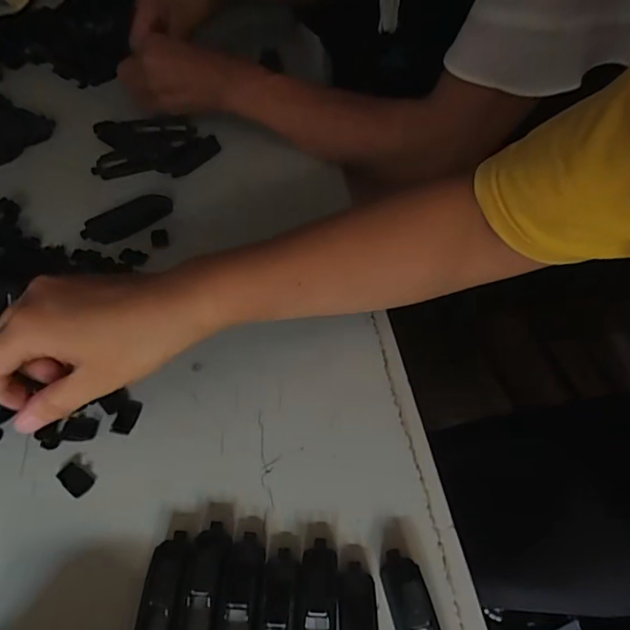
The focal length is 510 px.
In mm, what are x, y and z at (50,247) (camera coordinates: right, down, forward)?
(-213, -54, 411)

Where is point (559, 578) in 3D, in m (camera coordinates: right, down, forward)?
(0.187, 0.202, 0.383)

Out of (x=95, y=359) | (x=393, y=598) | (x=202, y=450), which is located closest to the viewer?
(x=393, y=598)

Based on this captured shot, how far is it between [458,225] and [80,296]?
0.694ft

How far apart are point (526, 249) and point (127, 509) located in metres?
0.268

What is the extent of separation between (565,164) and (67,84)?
0.565 meters

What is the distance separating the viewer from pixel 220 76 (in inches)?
19.45

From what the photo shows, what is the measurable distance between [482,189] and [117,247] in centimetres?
27.8

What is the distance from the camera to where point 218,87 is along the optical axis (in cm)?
49.6

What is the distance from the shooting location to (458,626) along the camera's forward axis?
0.768 ft

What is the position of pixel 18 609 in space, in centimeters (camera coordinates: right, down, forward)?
(-14.4, 14.3, 23.9)

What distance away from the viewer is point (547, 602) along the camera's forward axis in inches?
15.05

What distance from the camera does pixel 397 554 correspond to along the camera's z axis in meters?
0.249

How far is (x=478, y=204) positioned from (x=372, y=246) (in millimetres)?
68

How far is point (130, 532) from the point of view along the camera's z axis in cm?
26.3

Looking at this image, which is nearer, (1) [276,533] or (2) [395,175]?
(1) [276,533]

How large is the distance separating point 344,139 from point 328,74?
0.566 m

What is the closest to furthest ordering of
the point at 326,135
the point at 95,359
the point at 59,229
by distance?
the point at 95,359, the point at 59,229, the point at 326,135

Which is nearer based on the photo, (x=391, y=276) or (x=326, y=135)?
(x=391, y=276)

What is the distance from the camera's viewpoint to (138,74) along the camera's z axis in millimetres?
507

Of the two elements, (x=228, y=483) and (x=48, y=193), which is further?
(x=48, y=193)

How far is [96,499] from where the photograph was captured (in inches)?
10.77

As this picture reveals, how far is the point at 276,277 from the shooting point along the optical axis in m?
0.284
